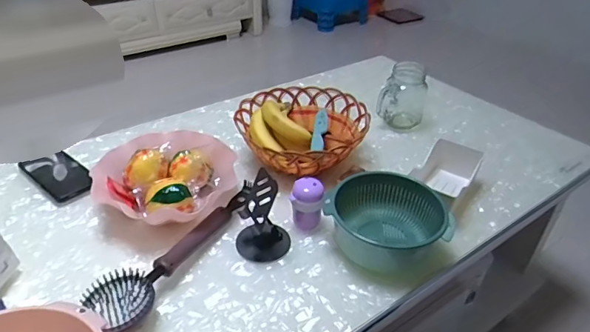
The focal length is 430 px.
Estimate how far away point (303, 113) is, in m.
0.78
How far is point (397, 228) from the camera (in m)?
0.61
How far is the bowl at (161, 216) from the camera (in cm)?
72.0
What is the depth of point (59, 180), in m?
0.77
